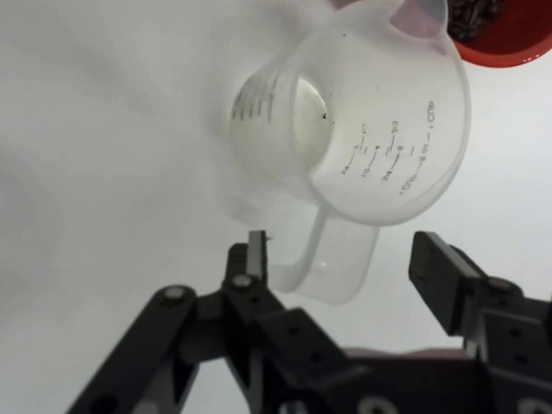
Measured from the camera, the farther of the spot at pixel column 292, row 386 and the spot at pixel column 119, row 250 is the spot at pixel column 119, row 250.
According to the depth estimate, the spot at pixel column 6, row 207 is 0.190 metres from the camera.
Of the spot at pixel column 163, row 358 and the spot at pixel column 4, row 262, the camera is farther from the spot at pixel column 4, row 262.
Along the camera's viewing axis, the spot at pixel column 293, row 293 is 0.258 metres out.
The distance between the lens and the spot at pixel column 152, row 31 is 0.211 metres.
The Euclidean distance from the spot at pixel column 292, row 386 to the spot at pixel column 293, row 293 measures 0.175 metres.
